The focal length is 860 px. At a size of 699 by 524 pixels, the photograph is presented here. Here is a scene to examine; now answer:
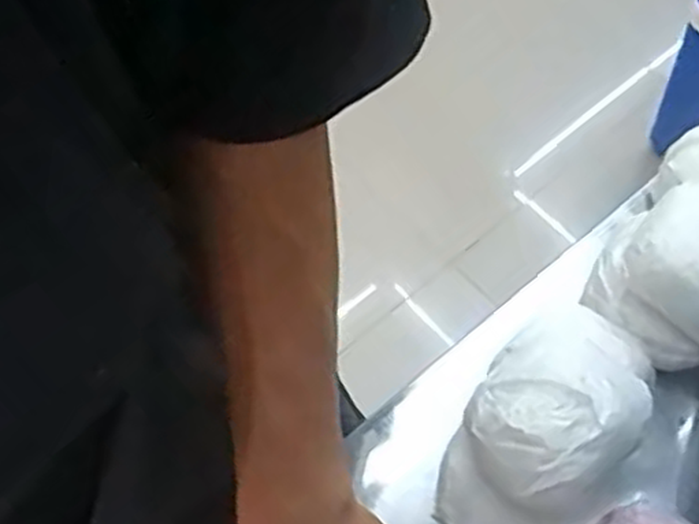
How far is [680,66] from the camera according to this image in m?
1.439

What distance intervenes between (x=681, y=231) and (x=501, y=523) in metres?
0.190

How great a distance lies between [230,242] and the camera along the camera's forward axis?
359 mm

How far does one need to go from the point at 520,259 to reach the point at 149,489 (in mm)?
1425

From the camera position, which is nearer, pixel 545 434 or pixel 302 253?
pixel 302 253

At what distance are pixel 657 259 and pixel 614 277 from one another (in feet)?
0.142

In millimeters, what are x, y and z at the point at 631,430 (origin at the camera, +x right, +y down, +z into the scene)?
(144, 86, 421)

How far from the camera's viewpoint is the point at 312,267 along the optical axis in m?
0.374

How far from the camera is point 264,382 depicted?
365 mm

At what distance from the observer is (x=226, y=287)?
361 mm

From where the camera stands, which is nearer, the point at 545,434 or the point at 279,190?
the point at 279,190

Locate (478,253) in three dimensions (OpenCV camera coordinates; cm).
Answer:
(26.6, -1.5, 176.3)

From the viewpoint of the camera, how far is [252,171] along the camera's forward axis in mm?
358

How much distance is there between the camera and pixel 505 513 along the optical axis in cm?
43.5

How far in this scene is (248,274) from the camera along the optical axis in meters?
0.362

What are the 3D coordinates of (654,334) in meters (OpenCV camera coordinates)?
(0.181, 0.043, 0.495)

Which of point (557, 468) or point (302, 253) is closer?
point (302, 253)

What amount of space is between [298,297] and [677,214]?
0.239 m

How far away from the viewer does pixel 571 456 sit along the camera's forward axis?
0.409 m

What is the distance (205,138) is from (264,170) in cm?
2.6
